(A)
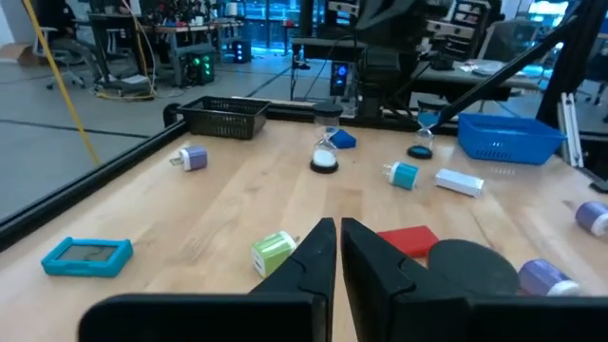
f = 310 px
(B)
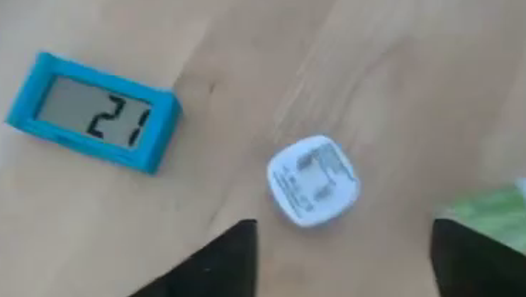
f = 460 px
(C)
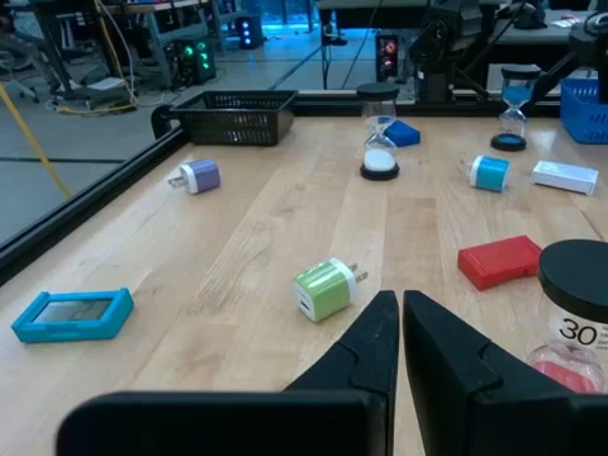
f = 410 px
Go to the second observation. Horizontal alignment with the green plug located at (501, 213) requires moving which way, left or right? right
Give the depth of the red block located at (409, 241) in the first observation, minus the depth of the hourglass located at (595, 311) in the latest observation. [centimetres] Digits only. 16.5
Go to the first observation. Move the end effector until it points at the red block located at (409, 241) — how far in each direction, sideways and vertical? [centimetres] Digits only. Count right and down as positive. [9.4, 11.6]
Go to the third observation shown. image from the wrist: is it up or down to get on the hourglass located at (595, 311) down
